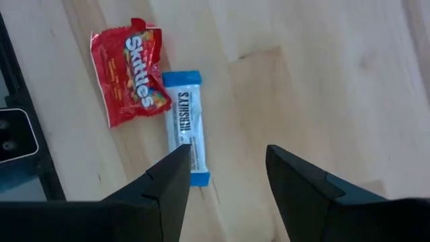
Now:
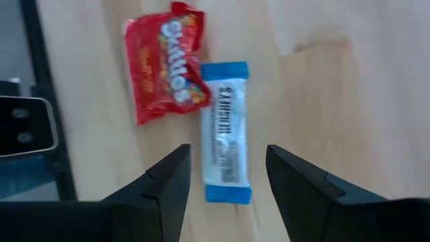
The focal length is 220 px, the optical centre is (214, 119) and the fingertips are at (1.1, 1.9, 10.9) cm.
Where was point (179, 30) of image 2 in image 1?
[140, 44]
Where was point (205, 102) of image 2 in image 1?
[167, 106]
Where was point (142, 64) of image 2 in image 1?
[110, 74]
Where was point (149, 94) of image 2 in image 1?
[119, 100]
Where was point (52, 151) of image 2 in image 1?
[34, 155]
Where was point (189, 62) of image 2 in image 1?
[151, 73]
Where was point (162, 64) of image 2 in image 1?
[128, 74]
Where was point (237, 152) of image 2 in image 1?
[196, 145]
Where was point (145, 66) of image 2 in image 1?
[113, 76]
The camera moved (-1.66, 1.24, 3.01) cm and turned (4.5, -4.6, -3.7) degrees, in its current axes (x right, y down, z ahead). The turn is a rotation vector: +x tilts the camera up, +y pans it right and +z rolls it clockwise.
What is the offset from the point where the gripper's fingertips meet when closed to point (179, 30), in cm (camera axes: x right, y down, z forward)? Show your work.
Match in image 1: (140, 44)
Lens distortion: small
Corrected for the turn = (140, 44) rotated by (-4.5, 4.6, 3.7) degrees = (165, 60)
Parallax in y = 60 - 30 = 30 px
Pixels from centre = 60 - 119 = -59 px
Depth = (focal length * move down - pixels from centre * move ahead) / parallax = (220 * 1.24 - (-59) * 3.01) / 30 = (272.8 - (-177.59)) / 30 = 450.39 / 30 = 15.0 cm
Right of the camera = (x - centre x) * depth / focal length = (179 - 214) * 15.0 / 220 = -2.4 cm
Down from the camera = (y - centre y) * depth / focal length = (30 - 119) * 15.0 / 220 = -6.1 cm
Offset = (right, down, depth) - fingertips = (-2.4, -6.1, 15.0) - (1.1, 1.9, 10.9) = (-3.5, -8.0, 4.1) cm
Between the fingers? no
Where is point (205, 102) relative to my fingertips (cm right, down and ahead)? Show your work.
Match in image 1: (167, 106)
Lens distortion: small
Corrected for the turn = (167, 106) rotated by (-4.5, 4.6, 3.7) degrees = (186, 121)
Parallax in x = 186 - 205 = -19 px
Pixels from centre = 186 - 214 = -28 px
Depth = (focal length * move right - pixels from centre * move ahead) / parallax = (220 * (-1.66) - (-28) * 3.01) / (-19) = (-365.2 - (-84.28)) / (-19) = -280.92 / (-19) = 14.8 cm
Right of the camera = (x - centre x) * depth / focal length = (205 - 214) * 14.8 / 220 = -0.6 cm
Down from the camera = (y - centre y) * depth / focal length = (102 - 119) * 14.8 / 220 = -1.1 cm
Offset = (right, down, depth) - fingertips = (-0.6, -1.1, 14.8) - (1.1, 1.9, 10.9) = (-1.7, -3.0, 3.9) cm
Between the fingers? no
